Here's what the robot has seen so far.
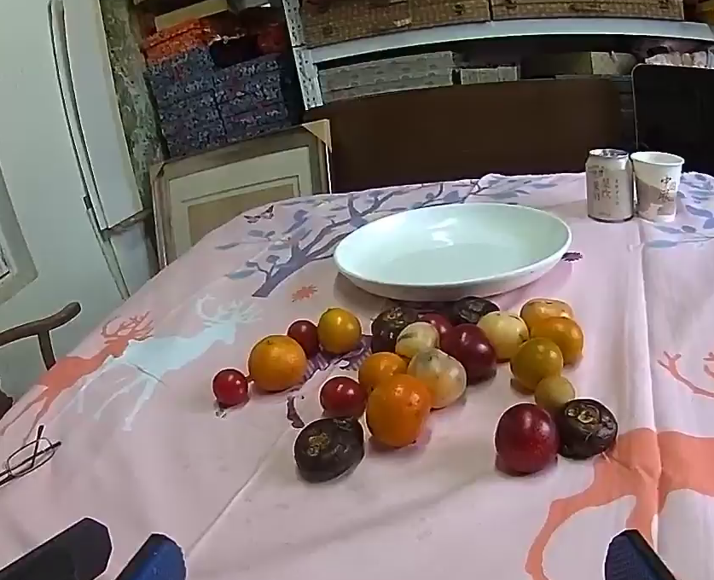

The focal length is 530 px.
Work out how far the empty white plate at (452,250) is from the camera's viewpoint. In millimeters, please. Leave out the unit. 604
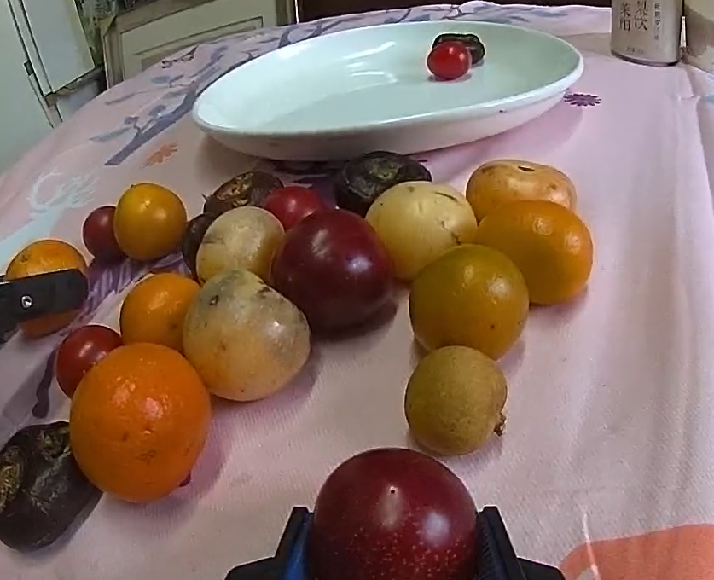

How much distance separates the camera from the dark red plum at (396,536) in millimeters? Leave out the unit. 92
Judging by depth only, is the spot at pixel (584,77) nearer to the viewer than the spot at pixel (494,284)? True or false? false
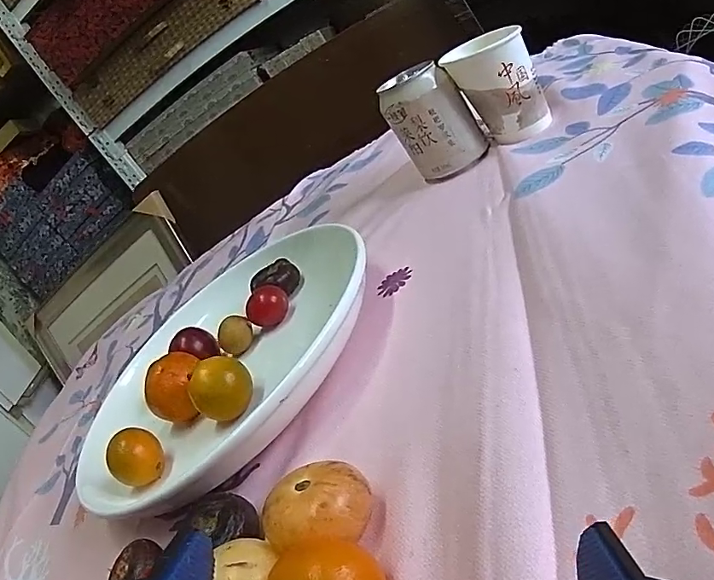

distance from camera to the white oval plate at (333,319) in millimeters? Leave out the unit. 254
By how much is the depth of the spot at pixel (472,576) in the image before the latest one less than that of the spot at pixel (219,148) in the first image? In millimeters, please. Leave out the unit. 1513
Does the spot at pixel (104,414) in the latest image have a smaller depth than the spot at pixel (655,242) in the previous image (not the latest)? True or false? false
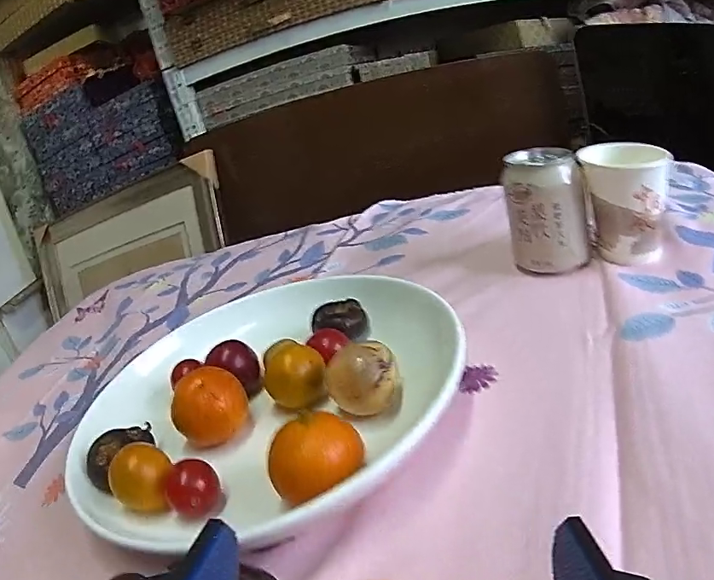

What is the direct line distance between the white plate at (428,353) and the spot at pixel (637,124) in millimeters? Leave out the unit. 883
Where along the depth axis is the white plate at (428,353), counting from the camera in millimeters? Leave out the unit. 301
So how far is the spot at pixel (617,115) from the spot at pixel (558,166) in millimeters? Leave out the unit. 721
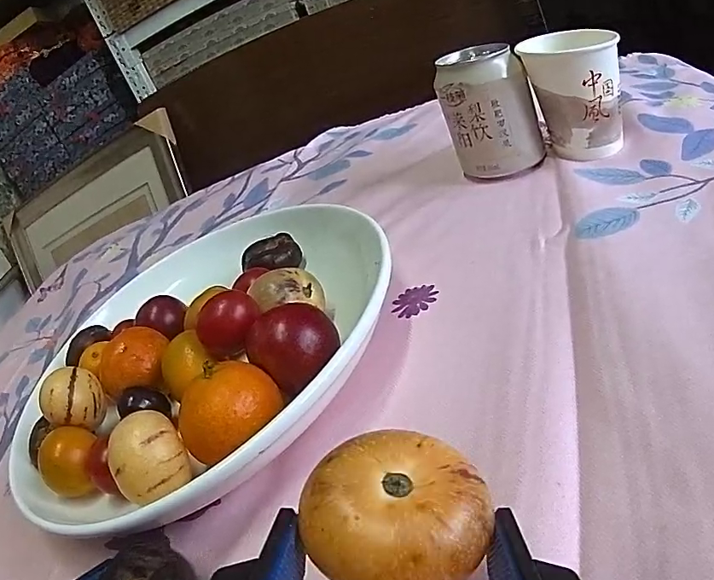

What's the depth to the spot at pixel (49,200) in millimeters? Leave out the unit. 1279
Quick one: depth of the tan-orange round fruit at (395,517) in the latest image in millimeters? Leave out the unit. 101
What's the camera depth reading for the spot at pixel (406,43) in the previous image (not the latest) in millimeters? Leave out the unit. 1189
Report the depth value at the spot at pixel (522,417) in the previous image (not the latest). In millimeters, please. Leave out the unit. 254
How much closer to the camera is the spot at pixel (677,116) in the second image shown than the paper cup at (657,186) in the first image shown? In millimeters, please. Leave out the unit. 298
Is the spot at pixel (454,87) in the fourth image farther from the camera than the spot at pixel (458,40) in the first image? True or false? false
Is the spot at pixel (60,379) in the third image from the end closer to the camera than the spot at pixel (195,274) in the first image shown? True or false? false
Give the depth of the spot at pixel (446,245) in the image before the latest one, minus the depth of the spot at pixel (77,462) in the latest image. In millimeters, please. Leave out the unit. 258
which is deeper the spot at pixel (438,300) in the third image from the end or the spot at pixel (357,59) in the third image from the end spot at pixel (357,59) in the third image from the end
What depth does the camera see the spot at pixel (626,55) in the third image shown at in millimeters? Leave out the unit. 407
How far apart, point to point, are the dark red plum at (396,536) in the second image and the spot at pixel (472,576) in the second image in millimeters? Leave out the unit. 21
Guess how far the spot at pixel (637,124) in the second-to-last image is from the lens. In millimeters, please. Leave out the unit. 911
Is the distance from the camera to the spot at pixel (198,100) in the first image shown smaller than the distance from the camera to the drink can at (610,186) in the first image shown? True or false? false
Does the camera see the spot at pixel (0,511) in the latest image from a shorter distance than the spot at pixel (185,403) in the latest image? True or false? false
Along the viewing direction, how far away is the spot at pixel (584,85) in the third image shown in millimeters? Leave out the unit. 395
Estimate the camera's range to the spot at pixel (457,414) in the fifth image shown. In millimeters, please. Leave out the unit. 198
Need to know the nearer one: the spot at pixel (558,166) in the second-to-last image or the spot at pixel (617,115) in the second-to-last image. spot at pixel (558,166) in the second-to-last image
